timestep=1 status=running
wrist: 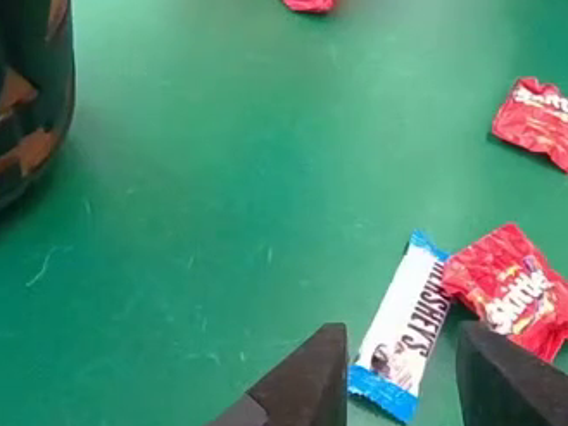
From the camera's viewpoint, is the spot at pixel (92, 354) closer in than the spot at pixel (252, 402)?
Nope.
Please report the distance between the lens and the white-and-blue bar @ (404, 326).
The camera is 0.245 metres from the white-and-blue bar @ (404, 326).
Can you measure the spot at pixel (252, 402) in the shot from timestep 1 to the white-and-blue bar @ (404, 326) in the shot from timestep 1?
0.185 metres
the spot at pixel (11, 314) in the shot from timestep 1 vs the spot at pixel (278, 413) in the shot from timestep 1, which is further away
The more distant is the spot at pixel (11, 314) in the shot from timestep 1.
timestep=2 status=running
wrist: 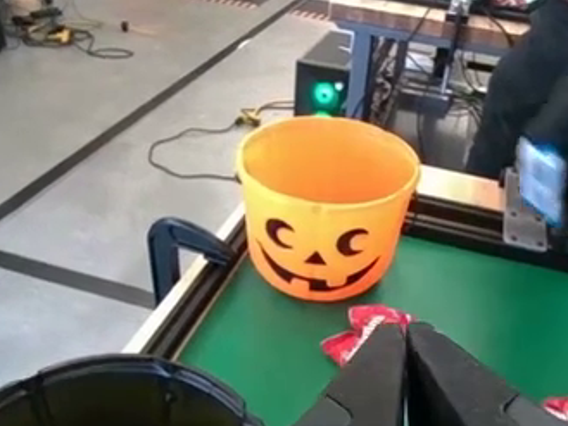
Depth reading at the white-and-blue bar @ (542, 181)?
Estimated at 0.400 metres.
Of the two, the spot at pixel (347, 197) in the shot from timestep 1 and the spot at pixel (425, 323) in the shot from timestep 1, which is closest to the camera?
The spot at pixel (425, 323) in the shot from timestep 1, it seems.
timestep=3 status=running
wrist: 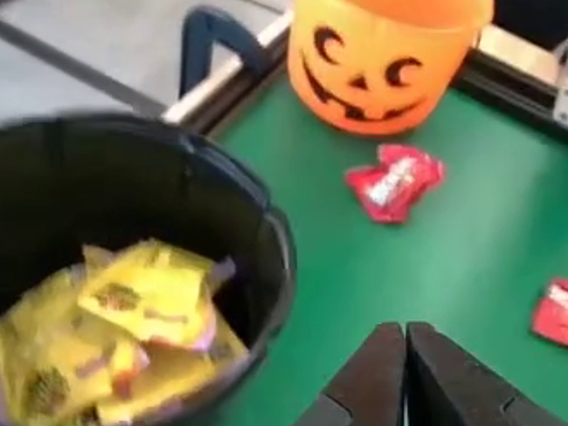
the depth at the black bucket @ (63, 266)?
Roughly 0.363 metres.
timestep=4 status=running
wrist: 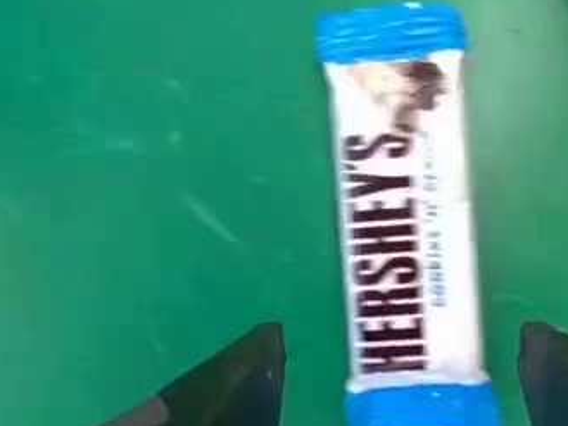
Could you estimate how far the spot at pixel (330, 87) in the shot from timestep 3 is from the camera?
It's about 0.492 metres away.
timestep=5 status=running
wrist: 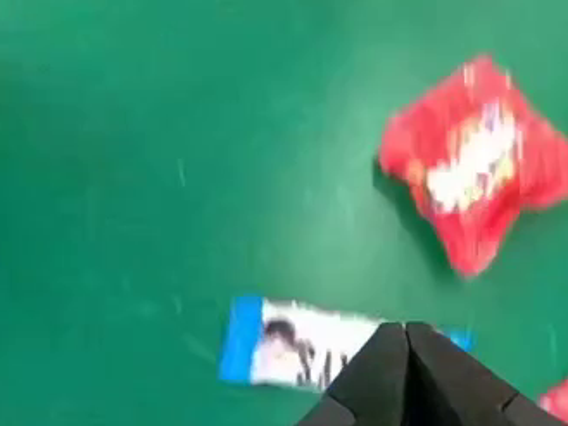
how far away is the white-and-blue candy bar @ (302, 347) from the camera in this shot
It's about 0.216 metres away.
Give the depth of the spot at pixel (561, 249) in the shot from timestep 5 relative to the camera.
I'd say 0.233 metres.
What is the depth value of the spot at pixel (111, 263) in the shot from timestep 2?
Around 1.969 metres.
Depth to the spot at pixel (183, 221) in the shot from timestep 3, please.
Maybe 0.353 metres.
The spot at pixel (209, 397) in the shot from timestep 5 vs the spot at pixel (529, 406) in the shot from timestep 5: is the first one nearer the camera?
Nope.
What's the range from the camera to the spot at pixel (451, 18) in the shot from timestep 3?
Around 0.535 metres.
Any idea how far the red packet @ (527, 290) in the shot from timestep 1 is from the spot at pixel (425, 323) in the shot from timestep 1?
About 0.055 metres, straight-line.
